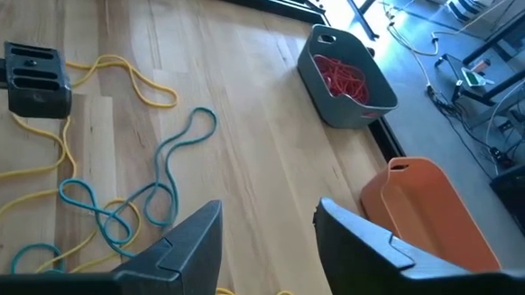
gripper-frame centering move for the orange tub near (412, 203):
right by 21.0 cm and down by 13.1 cm
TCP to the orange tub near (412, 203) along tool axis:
24.4 cm
